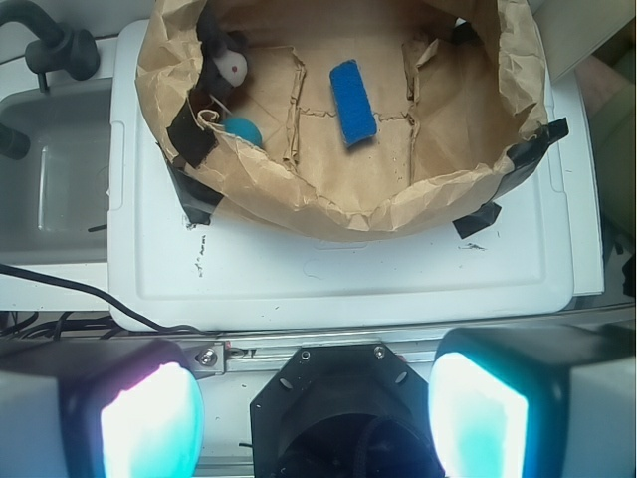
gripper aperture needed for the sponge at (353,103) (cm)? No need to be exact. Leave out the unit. 3
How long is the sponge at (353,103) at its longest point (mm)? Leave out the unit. 73
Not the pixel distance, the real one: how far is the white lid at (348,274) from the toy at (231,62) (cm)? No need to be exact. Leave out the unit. 20
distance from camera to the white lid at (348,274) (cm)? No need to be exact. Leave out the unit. 28
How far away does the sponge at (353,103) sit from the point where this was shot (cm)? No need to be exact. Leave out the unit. 28
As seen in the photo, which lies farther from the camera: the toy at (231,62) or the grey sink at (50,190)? grey sink
